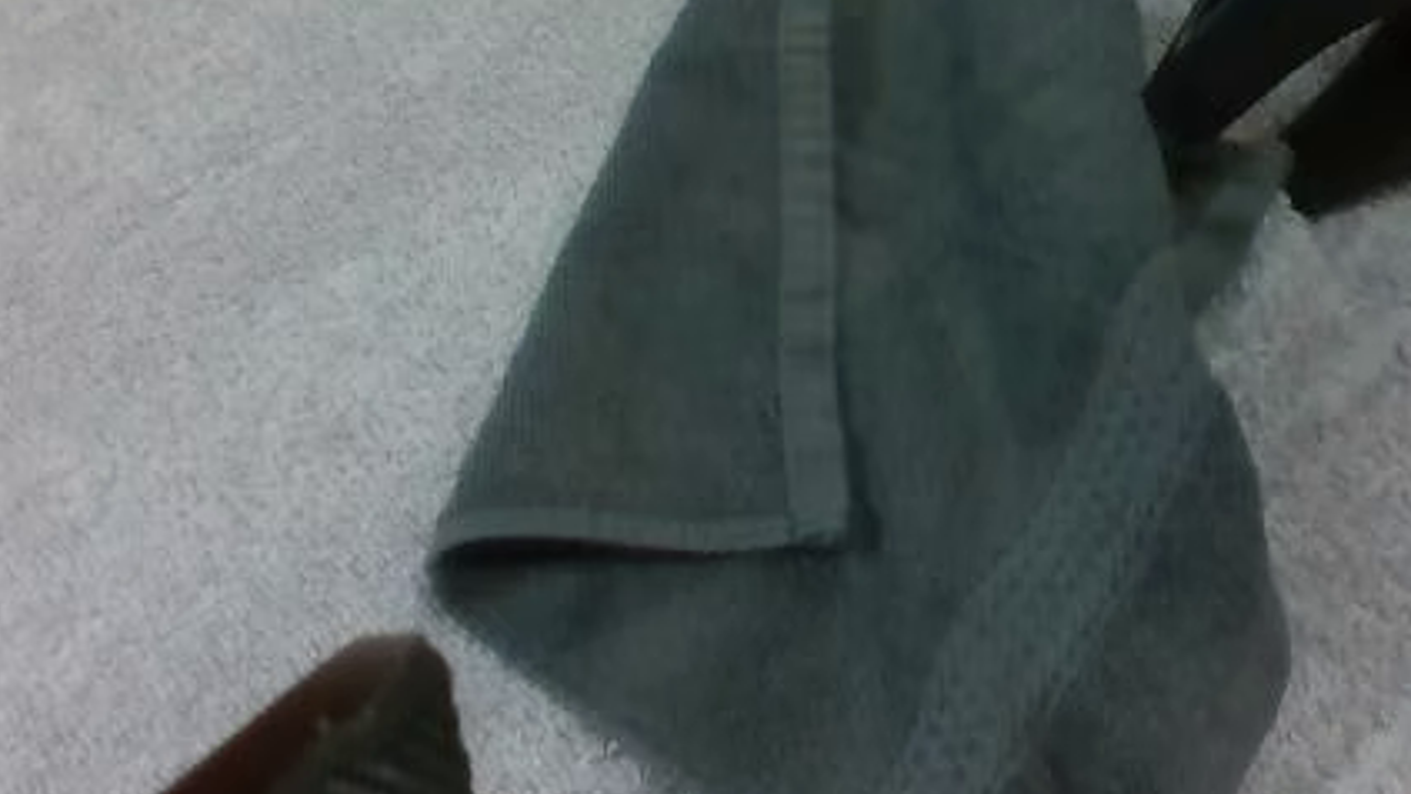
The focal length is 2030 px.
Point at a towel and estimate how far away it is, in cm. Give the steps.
Pixel: (858, 498)
Opposite edges: (602, 180), (1259, 523)
Size in pixels = √((1259 - 602)² + (523 - 180)²) = 741 px
True size ≈ 18.1 cm
Depth = focal length · true size / size in pixels = 2030 · 18.1 / 741 = 49.6 cm
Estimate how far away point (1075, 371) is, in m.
0.465
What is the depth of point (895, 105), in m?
0.519
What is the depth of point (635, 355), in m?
0.470
